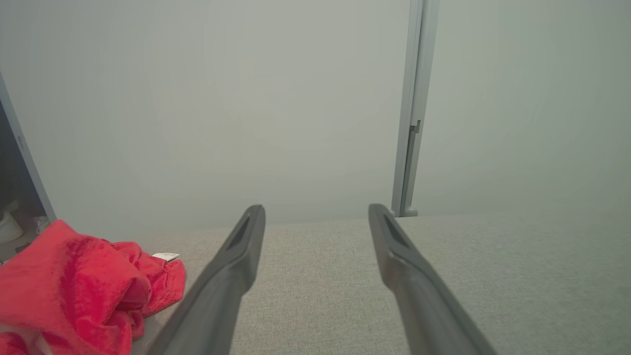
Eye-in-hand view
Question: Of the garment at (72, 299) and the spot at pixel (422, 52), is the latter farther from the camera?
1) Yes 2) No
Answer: 1) Yes

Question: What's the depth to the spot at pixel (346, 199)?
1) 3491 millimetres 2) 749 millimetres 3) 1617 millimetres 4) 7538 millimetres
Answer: 2) 749 millimetres

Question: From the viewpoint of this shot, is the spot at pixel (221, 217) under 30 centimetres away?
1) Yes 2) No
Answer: 2) No

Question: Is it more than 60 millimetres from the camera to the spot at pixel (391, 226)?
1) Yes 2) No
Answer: 1) Yes

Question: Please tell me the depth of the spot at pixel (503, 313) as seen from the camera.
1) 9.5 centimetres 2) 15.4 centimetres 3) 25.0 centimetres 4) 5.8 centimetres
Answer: 3) 25.0 centimetres

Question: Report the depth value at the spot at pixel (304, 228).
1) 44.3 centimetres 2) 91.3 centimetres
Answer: 1) 44.3 centimetres

